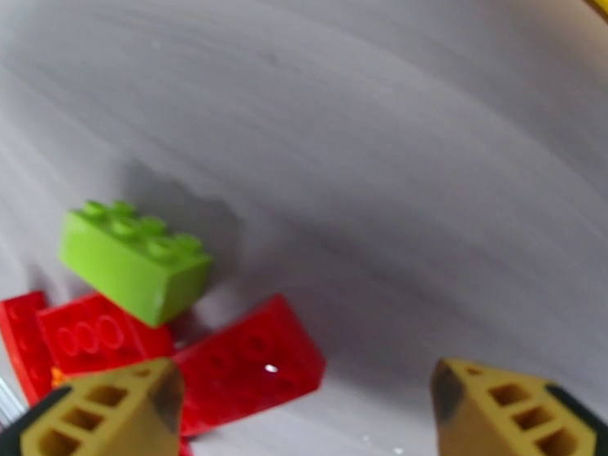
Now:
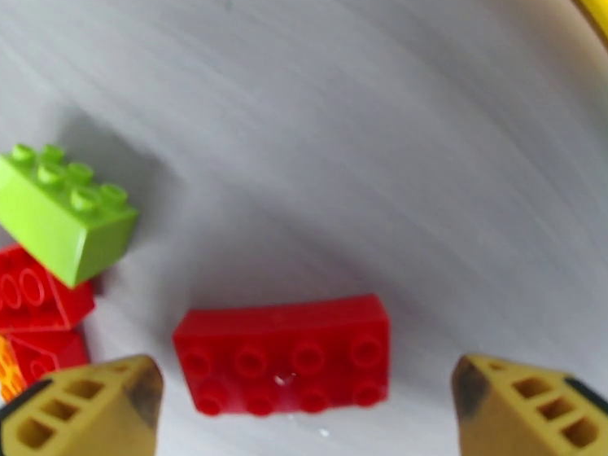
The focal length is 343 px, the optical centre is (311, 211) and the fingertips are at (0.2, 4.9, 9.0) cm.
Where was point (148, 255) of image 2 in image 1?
[225, 297]
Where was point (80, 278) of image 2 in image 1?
[162, 318]
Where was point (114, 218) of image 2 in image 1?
[191, 263]
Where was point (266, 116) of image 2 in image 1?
[322, 159]
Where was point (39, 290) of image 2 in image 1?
[118, 334]
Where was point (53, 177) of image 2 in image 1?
[128, 229]
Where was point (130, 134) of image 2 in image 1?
[197, 186]
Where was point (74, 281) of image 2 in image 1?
[156, 321]
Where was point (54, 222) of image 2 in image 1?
[135, 269]
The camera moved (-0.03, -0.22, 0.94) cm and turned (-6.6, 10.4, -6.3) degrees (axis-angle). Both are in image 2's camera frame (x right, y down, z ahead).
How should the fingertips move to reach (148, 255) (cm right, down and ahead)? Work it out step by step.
In image 1: (225, 297)
Lens distortion: small
Without the rotation = (225, 297) rotated by (6.6, -10.4, 6.3) degrees = (150, 246)
Shift in y = 246 - 255 = -9 px, too small to triangulate
Estimated depth ≈ 10.3 cm
Right of the camera ≈ -5.4 cm
Down from the camera ≈ 1.4 cm
From the fingertips = (right, down, depth) - fingertips = (-5.4, 1.4, 10.3) - (0.2, 4.9, 9.0) = (-5.6, -3.5, 1.3) cm
Between the fingers? no
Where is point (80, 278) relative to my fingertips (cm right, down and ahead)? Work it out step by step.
In image 1: (162, 318)
Lens distortion: too large to triangulate
Estimated depth ≈ 7.6 cm
Right of the camera ≈ -6.4 cm
Down from the camera ≈ 1.8 cm
From the fingertips = (right, down, depth) - fingertips = (-6.4, 1.8, 7.6) - (0.2, 4.9, 9.0) = (-6.6, -3.1, -1.4) cm
Between the fingers? no
